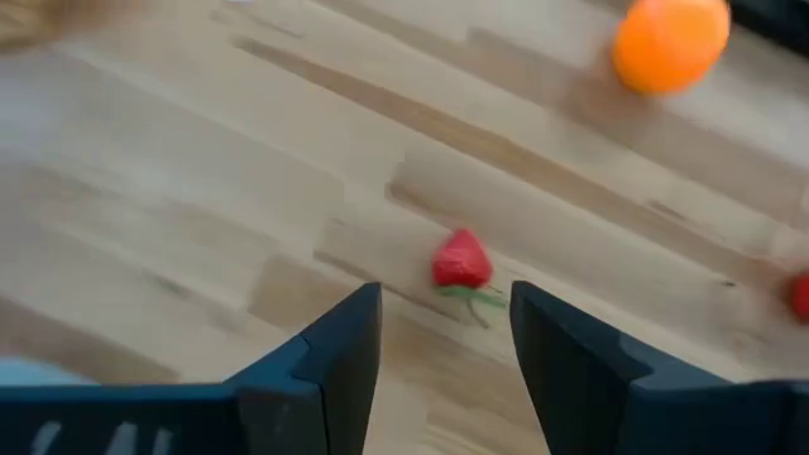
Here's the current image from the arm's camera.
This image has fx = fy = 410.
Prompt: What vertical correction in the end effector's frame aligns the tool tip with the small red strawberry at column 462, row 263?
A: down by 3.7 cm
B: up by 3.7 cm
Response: A

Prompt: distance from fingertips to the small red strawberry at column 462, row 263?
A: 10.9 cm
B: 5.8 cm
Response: A

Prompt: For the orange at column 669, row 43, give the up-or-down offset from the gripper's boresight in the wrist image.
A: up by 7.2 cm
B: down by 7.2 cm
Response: A

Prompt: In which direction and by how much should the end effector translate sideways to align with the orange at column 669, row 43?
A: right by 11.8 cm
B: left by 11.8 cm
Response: A

